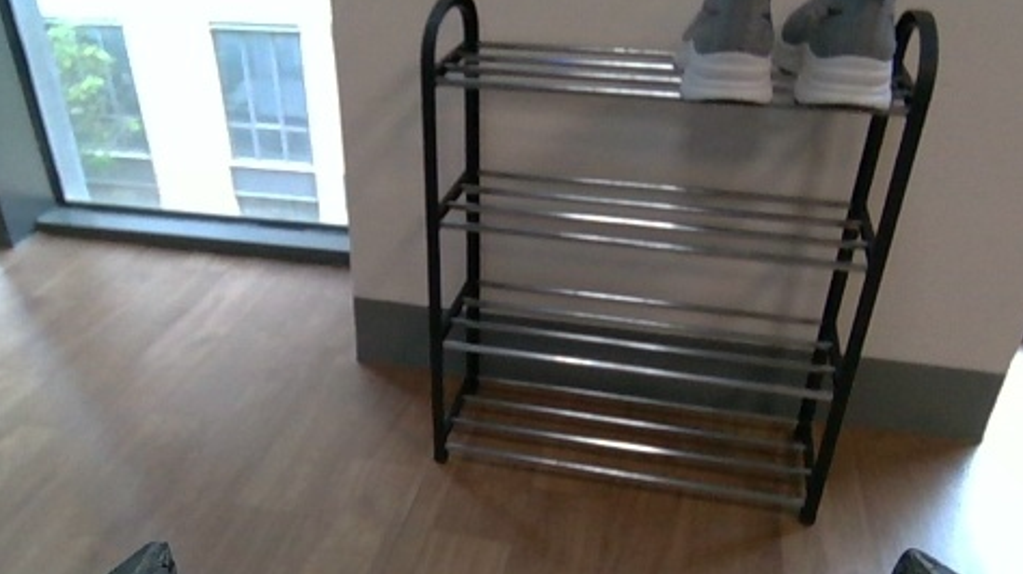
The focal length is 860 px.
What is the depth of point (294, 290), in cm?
153.3
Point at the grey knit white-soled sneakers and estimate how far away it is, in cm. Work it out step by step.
Location: (728, 26)
Endpoints: (688, 29), (774, 32)
Apparent size = √((774 - 688)² + (32 - 29)²) = 86 px
Actual size ≈ 8.0 cm
Distance from the camera = focal length · actual size / apparent size = 860 · 8.0 / 86 = 80.0 cm
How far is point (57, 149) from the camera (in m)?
1.851
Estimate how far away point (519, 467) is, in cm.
111.7
